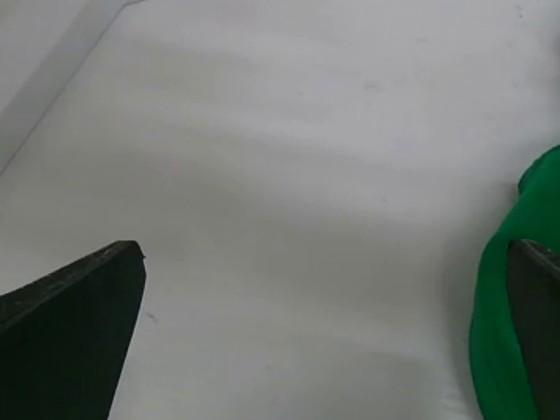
Checking the surface at [365, 53] against the surface at [99, 348], the farther from the camera turns out to be the surface at [365, 53].
Measured from the camera, the surface at [81, 150] is 25.4 centimetres away.
The surface at [133, 63] has a depth from the camera of 27.4 centimetres.
The surface at [450, 116] appears at a camera distance of 24.5 centimetres.
